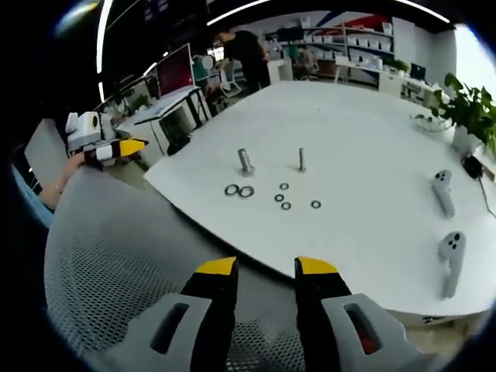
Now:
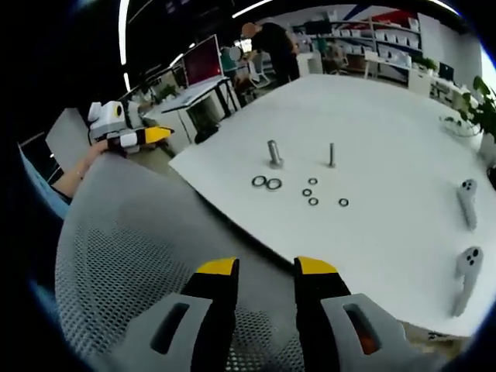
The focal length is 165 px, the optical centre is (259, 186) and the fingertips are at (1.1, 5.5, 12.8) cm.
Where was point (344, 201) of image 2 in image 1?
[316, 203]
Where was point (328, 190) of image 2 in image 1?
[300, 193]
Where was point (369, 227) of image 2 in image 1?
[344, 225]
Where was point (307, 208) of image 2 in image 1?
[280, 213]
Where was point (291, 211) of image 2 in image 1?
[264, 218]
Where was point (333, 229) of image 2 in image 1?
[308, 231]
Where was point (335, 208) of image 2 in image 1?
[308, 210]
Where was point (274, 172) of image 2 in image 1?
[246, 180]
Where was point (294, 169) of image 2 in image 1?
[265, 175]
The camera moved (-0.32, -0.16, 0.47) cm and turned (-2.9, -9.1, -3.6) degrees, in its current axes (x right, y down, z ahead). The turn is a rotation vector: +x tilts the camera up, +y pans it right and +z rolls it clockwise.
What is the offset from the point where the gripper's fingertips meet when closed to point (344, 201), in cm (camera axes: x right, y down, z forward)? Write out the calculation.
In image 1: (316, 203)
Lens distortion: small
With the camera's turn undone = (316, 203) rotated by (2.9, 9.1, 3.6) degrees = (346, 200)
Parallax in x = 346 - 344 = 2 px, too small to triangulate
Estimated depth ≈ 27.8 cm
Right of the camera ≈ 15.7 cm
Down from the camera ≈ 2.9 cm
Offset = (right, down, depth) - fingertips = (15.7, 2.9, 27.8) - (1.1, 5.5, 12.8) = (14.6, -2.6, 15.0) cm
Would closing now pinch that exact spot? no
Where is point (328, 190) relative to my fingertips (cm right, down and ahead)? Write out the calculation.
In image 1: (300, 193)
Lens distortion: small
With the camera's turn undone = (300, 193) rotated by (2.9, 9.1, 3.6) degrees = (329, 188)
Parallax in y = 188 - 190 = -2 px, too small to triangulate
Estimated depth ≈ 30.5 cm
Right of the camera ≈ 13.5 cm
Down from the camera ≈ 0.8 cm
Offset = (right, down, depth) - fingertips = (13.5, 0.8, 30.5) - (1.1, 5.5, 12.8) = (12.4, -4.7, 17.7) cm
Would closing now pinch that exact spot? no
